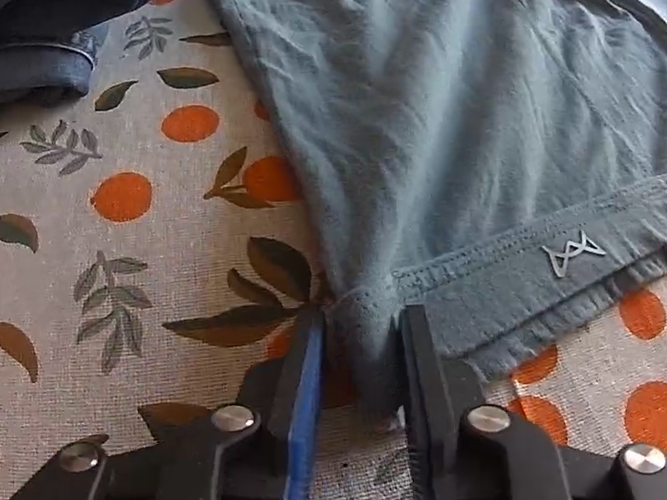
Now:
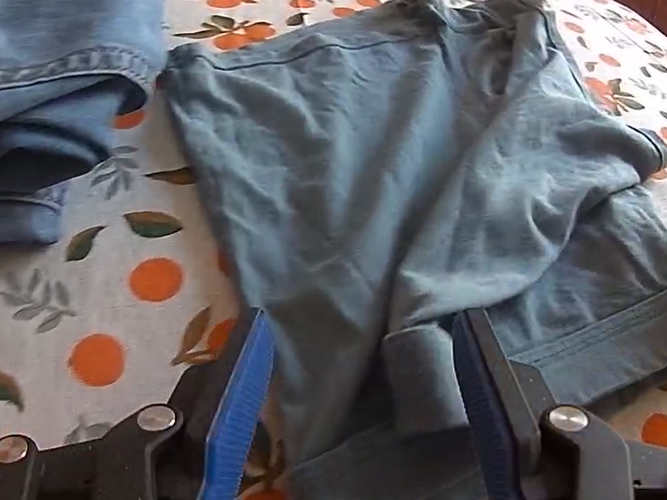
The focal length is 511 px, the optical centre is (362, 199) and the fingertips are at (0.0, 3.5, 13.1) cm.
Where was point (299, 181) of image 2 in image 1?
[336, 43]
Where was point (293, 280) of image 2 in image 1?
[334, 117]
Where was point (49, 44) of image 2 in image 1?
out of view
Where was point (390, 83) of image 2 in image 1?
out of view
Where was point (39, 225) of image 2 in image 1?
[71, 71]
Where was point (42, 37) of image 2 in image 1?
out of view
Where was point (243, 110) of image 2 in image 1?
out of view
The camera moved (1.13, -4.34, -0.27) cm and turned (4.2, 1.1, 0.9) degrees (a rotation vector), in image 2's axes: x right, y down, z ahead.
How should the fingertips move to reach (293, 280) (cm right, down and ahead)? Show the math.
In image 1: (334, 117)
Lens distortion: small
Without the rotation = (334, 117) rotated by (-4.2, -1.1, -0.9) degrees = (323, 155)
Disparity in y = 155 − 280 = -125 px
Pixels from centre = 155 − 199 = -44 px
Depth = (focal length × move down − pixels from centre × move ahead) / disparity = (511 × (-4.34) − (-44) × (-0.27)) / (-125) = (-2217.74 − 11.88) / (-125) = -2229.62 / (-125) = 17.8 cm
Right of the camera = (x − centre x) × depth / focal length = (293 − 362) × 17.8 / 511 = -2.4 cm
Down from the camera = (y − centre y) × depth / focal length = (280 − 199) × 17.8 / 511 = 2.8 cm
From the fingertips = (right, down, depth) − fingertips = (-2.4, 2.8, 17.8) − (0.0, 3.5, 13.1) = (-2.4, -0.7, 4.7) cm
Between the fingers? no
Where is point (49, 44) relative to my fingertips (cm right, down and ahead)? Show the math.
In image 1: out of view, so can't triangulate
Depth ≈ 14.5 cm
Right of the camera ≈ -10.7 cm
Down from the camera ≈ -5.3 cm
From the fingertips = (right, down, depth) − fingertips = (-10.7, -5.3, 14.5) − (0.0, 3.5, 13.1) = (-10.7, -8.8, 1.4) cm
Between the fingers? no
